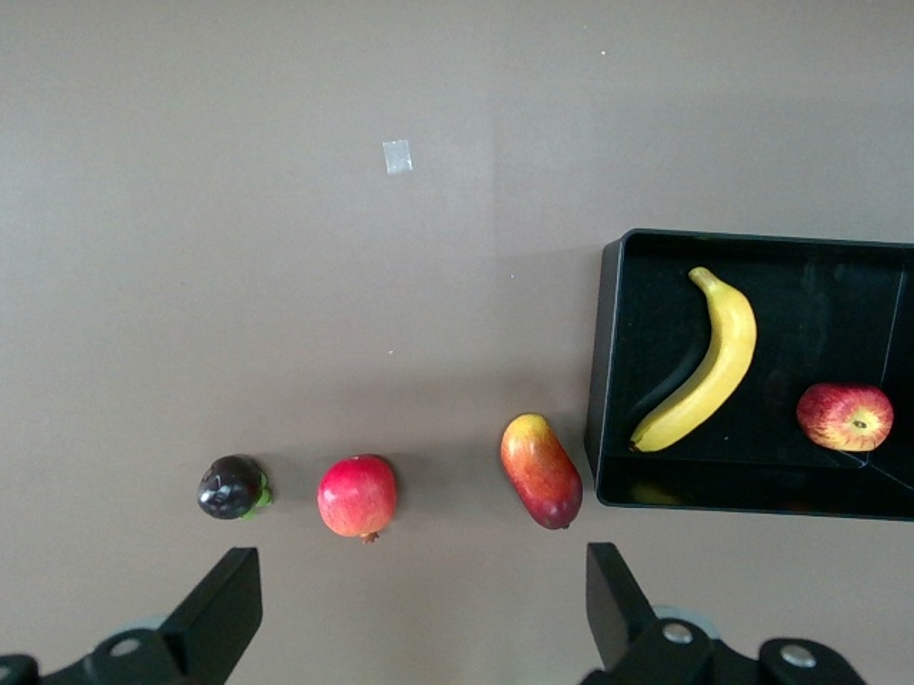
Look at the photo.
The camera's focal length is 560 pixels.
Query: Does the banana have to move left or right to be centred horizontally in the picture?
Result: left
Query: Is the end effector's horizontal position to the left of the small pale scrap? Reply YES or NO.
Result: NO
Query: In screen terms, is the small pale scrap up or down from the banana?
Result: up
